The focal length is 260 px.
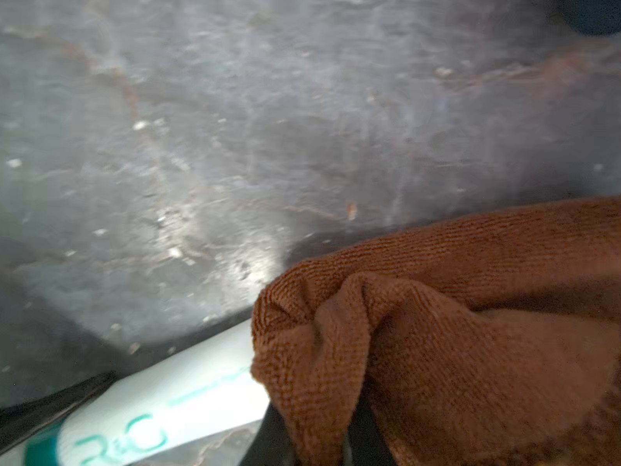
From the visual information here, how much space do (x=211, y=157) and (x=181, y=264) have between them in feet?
0.149

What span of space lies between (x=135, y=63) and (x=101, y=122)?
0.083ft

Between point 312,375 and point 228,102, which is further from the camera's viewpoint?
point 228,102

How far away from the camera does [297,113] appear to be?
0.094m

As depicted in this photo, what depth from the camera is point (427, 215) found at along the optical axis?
0.328 feet

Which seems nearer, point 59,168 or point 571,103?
point 571,103

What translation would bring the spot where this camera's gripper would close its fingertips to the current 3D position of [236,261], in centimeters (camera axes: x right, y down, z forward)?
(-3.4, -3.8, 1.6)

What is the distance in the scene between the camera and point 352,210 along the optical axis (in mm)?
102

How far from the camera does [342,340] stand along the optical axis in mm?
72

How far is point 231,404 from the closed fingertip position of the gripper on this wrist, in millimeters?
38

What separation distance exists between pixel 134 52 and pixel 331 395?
0.122 metres

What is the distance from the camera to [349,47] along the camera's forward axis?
3.44 inches

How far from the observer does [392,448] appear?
0.077m

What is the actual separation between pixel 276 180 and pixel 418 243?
5.7 centimetres

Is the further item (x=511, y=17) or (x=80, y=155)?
(x=80, y=155)

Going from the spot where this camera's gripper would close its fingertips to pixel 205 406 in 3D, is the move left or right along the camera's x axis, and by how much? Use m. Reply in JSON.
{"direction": "left", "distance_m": 0.044}

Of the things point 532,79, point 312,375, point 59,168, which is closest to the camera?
point 312,375

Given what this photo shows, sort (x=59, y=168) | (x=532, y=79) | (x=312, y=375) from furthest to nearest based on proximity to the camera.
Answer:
(x=59, y=168) → (x=532, y=79) → (x=312, y=375)

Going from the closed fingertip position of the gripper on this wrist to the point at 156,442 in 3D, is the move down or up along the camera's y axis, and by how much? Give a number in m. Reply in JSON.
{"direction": "down", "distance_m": 0.029}

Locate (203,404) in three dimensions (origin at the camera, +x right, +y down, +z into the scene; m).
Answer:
(-0.043, 0.063, 0.106)

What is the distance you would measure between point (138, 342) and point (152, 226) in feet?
0.184

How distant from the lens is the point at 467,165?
0.309 ft

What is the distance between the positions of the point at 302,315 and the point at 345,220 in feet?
0.124

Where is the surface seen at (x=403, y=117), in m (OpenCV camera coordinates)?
(0.033, -0.038, 0.092)

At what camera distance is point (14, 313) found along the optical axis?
5.07 inches

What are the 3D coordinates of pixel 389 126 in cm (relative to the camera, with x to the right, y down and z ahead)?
(2.8, -3.6, 9.3)

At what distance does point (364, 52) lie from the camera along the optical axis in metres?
0.087
